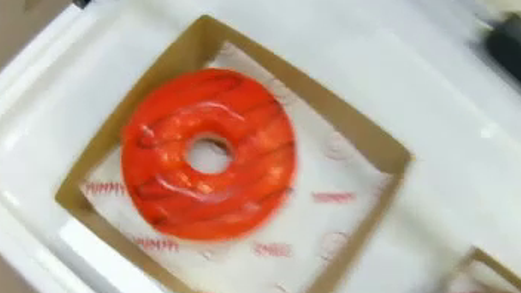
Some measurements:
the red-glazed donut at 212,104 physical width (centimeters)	8.7
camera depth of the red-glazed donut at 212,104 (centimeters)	26.4
